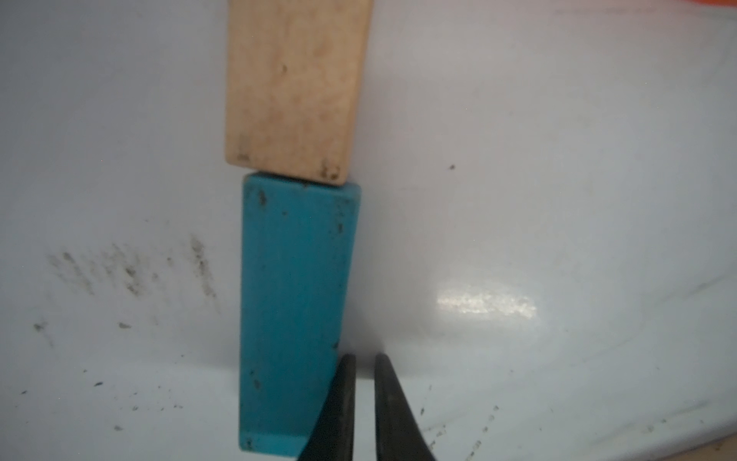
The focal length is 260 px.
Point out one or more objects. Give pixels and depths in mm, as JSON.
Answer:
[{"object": "pale block", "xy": [292, 87], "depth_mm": 57}, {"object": "teal block", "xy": [294, 304], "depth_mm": 73}]

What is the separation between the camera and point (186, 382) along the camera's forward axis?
0.324 ft

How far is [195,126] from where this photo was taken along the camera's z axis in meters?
0.07

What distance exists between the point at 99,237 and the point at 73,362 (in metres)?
0.05

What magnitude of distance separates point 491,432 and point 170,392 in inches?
5.06

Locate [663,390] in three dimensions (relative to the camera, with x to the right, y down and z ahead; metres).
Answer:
(0.113, 0.059, 0.097)

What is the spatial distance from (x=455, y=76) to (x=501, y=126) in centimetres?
1.8

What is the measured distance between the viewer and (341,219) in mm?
67

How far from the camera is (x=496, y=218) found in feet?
0.26

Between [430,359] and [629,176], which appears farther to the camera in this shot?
[430,359]

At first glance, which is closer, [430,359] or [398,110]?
[398,110]

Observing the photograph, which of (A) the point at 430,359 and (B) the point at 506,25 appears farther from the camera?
(A) the point at 430,359

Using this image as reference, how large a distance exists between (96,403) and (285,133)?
0.13m

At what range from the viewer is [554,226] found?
3.12 inches

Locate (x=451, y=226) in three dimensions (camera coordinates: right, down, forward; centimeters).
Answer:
(2.7, 0.1, 8.0)

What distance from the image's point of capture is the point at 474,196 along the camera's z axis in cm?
7.7

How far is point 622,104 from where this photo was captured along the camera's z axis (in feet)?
0.23

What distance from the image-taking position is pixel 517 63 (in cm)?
6.7
